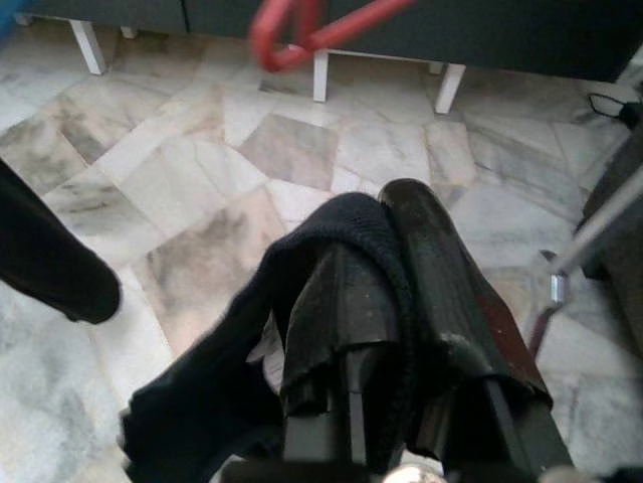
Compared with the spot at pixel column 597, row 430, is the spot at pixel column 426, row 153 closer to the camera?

no

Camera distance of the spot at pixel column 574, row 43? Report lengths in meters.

~0.979 m

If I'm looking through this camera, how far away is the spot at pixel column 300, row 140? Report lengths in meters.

~1.150 m

